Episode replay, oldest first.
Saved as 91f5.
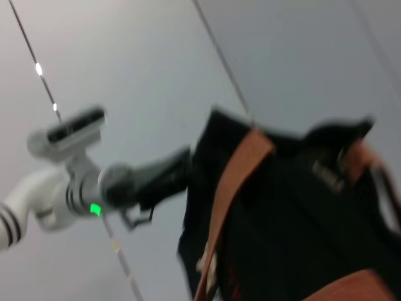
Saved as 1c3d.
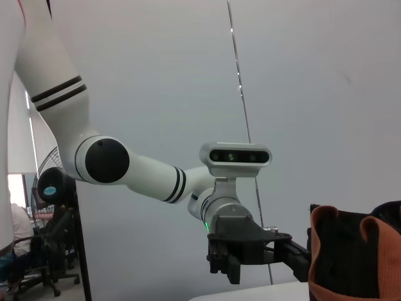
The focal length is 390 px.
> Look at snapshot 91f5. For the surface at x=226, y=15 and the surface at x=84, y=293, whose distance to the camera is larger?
the surface at x=226, y=15
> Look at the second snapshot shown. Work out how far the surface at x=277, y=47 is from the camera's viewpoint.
roughly 35.0 inches
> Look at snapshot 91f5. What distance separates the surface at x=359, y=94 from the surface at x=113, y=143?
roughly 19.3 inches
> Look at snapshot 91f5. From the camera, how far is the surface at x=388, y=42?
roughly 22.3 inches
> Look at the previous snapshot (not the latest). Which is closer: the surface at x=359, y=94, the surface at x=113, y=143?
the surface at x=359, y=94
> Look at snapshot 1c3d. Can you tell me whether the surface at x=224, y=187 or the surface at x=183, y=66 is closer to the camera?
the surface at x=224, y=187
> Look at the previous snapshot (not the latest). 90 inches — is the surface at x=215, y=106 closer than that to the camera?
yes
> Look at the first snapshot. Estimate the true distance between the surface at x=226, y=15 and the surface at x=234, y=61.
roughly 4.1 inches
